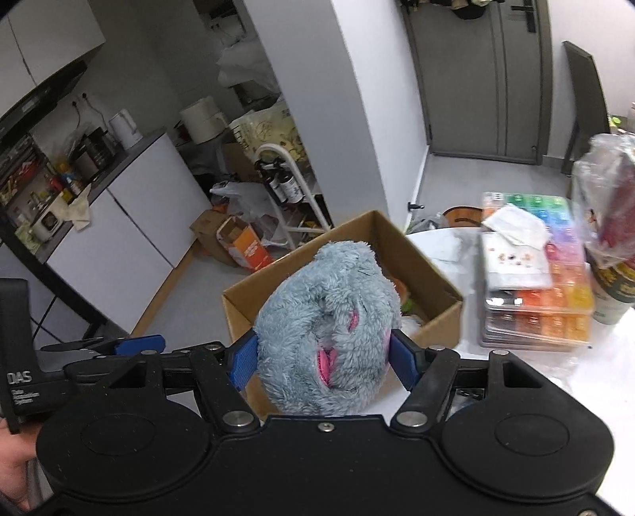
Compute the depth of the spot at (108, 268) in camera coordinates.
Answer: 1.21 m.
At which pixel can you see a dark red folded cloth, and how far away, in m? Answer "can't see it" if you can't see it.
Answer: can't see it
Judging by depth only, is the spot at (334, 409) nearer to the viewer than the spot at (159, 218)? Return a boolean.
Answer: True
